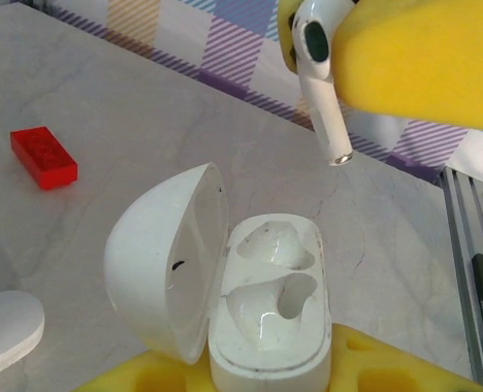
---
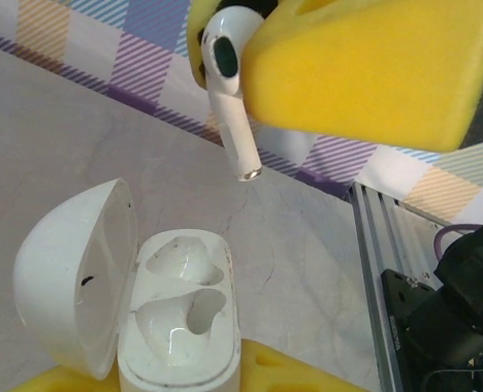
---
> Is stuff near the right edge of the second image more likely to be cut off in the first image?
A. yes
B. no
A. yes
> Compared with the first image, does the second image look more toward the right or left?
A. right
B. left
A. right
